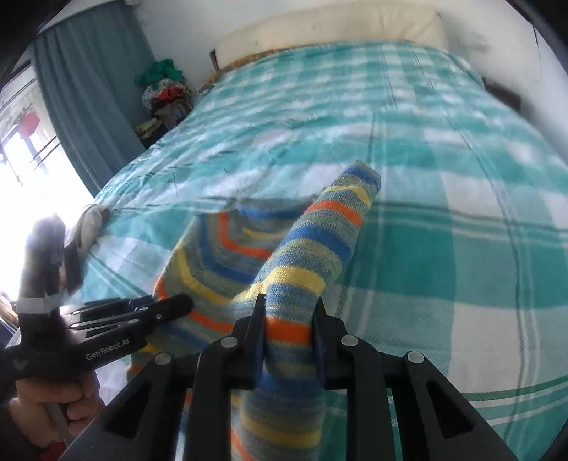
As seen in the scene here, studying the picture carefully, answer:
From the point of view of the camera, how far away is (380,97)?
465mm

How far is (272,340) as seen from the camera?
8.9 centimetres

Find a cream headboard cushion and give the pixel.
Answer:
(329, 26)

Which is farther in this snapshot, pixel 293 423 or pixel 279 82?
pixel 279 82

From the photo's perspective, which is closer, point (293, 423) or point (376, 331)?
point (293, 423)

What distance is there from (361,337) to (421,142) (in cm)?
29.5

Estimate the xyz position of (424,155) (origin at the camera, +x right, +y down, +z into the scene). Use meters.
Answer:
(0.184, -0.117, 0.233)

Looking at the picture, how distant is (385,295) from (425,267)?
0.135 feet

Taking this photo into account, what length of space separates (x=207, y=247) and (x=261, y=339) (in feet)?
0.49

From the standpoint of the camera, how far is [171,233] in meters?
0.28

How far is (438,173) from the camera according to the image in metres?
0.20

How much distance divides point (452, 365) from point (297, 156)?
314 mm

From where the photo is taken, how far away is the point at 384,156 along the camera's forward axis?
253 mm

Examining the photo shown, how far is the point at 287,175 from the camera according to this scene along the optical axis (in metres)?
0.28

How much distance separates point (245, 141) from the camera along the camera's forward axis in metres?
0.44

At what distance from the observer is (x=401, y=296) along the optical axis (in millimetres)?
140

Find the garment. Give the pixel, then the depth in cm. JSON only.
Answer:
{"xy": [319, 233], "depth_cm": 12.1}

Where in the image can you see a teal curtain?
(85,106)

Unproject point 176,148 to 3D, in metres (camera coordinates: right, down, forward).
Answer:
(-0.406, -0.346, 0.668)

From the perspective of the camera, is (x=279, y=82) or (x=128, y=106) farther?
(x=128, y=106)
